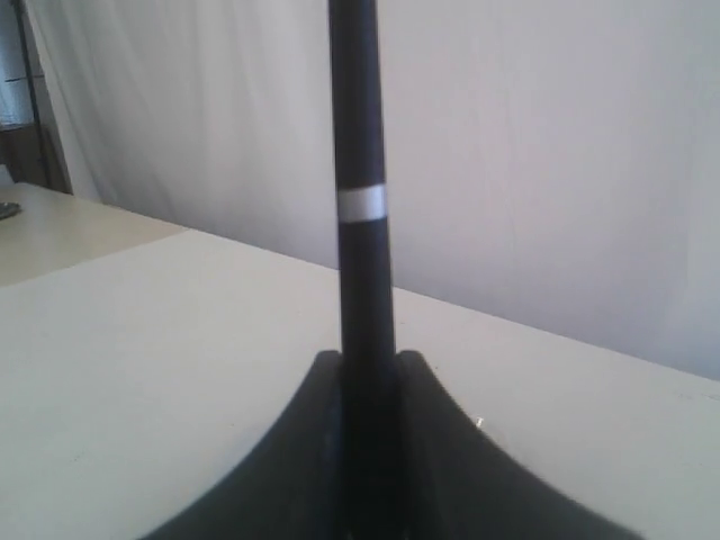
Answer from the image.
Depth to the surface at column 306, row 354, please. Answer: 649mm
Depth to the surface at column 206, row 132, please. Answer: 1098mm
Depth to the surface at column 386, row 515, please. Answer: 98mm
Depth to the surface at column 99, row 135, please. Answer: 1491mm
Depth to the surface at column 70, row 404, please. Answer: 595mm
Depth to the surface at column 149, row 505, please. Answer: 442mm
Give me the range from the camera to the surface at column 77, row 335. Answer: 755mm
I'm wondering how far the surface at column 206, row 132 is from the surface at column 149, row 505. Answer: 795mm
